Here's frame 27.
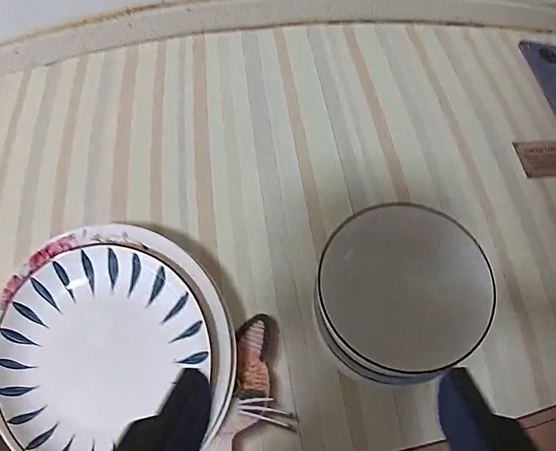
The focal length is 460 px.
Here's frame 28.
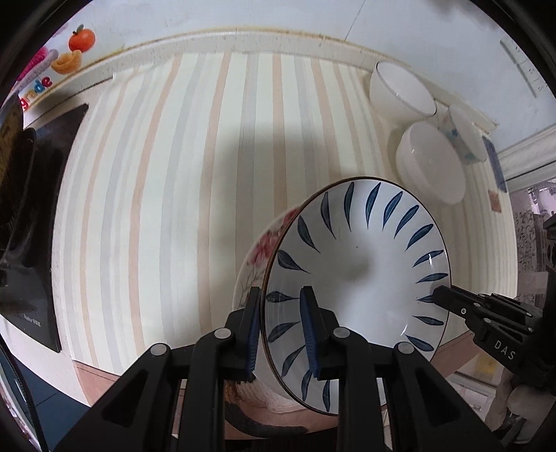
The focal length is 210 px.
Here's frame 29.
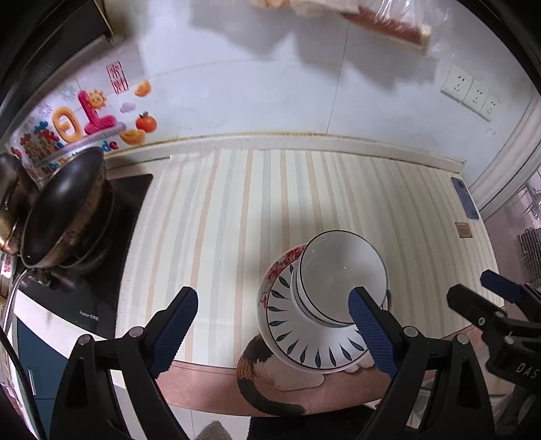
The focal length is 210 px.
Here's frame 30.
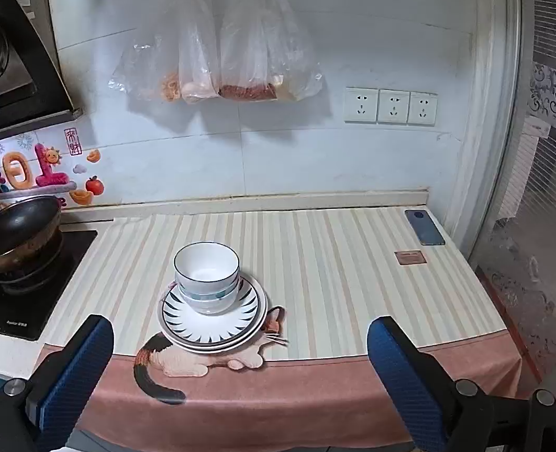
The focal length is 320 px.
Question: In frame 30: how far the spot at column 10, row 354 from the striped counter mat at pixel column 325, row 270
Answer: 73.5 centimetres

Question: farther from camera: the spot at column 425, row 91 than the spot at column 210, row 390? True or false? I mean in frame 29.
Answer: true

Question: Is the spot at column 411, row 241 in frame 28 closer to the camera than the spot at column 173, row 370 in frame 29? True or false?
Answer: true

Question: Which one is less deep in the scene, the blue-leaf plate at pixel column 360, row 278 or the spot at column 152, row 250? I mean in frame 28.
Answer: the blue-leaf plate at pixel column 360, row 278

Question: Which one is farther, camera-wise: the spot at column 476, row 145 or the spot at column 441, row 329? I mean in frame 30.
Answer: the spot at column 476, row 145

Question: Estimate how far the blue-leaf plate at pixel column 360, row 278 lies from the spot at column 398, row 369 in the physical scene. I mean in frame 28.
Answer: 11.9 centimetres

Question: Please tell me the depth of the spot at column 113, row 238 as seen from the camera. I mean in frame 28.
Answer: 20.8 centimetres

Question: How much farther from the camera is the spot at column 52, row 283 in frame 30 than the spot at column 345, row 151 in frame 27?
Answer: 21.3 centimetres

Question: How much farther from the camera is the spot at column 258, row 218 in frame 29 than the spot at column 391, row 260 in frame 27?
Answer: 13.0 centimetres

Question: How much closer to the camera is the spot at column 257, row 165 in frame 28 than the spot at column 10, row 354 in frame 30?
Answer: 22.0 centimetres

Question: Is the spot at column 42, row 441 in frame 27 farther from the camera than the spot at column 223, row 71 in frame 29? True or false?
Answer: false

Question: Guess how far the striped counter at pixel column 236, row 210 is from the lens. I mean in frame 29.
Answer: 42.1 centimetres

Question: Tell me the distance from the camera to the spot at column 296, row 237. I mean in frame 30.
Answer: 82.1 centimetres

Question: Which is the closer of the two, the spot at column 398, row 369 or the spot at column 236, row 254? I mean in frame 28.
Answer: the spot at column 398, row 369

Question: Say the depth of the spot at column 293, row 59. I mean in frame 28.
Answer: 28.3 centimetres

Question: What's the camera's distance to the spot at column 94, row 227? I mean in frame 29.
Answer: 30.9 centimetres

